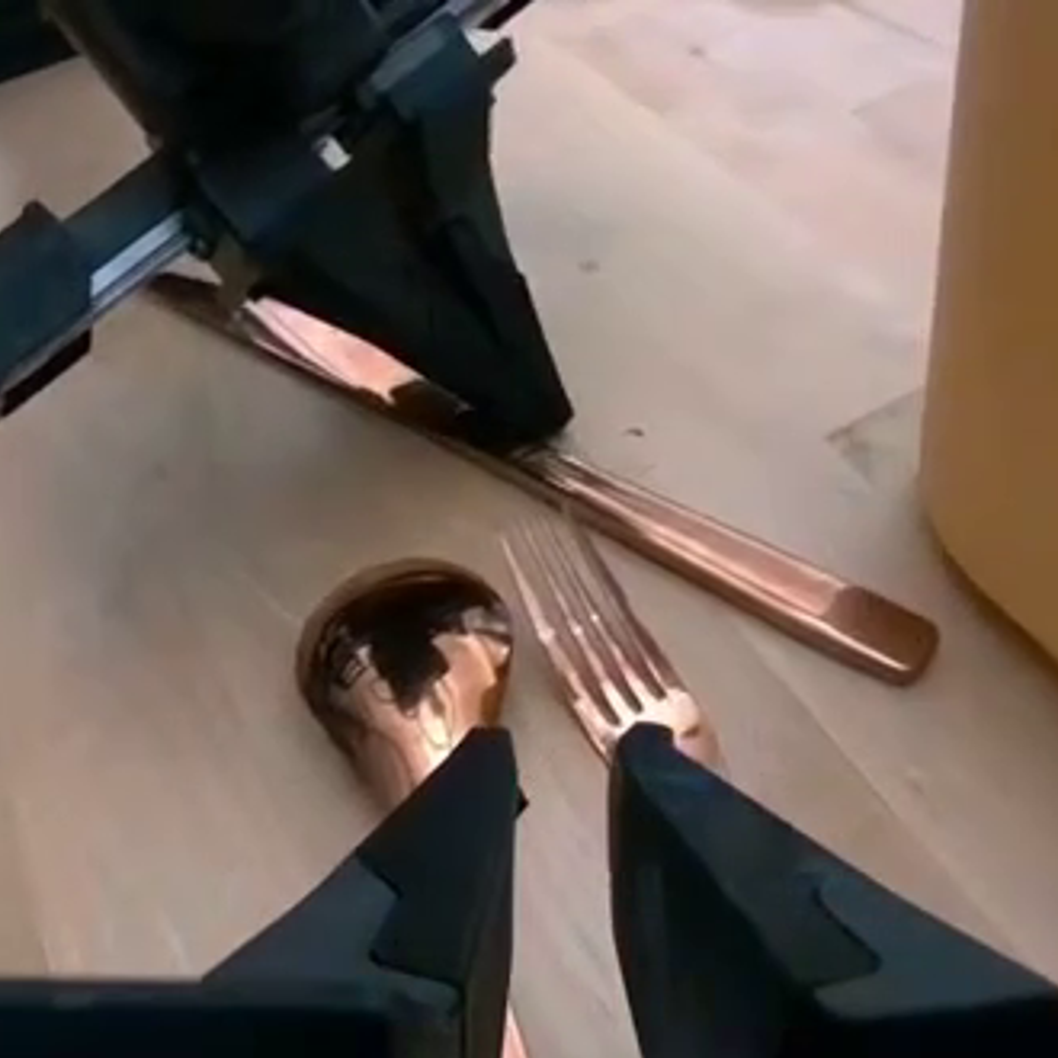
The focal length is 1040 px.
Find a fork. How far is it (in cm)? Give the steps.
Pixel: (620, 678)
Endpoints: (560, 684), (643, 629)
Apparent size = √((643 - 560)² + (684 - 629)²) = 100 px
Actual size ≈ 2.0 cm
Depth = focal length · actual size / apparent size = 1040 · 2.0 / 100 = 20.8 cm
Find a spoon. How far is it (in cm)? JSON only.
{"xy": [405, 646], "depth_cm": 20.6}
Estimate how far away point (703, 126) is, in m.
0.312
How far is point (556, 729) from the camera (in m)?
0.195
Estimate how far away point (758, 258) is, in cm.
27.2
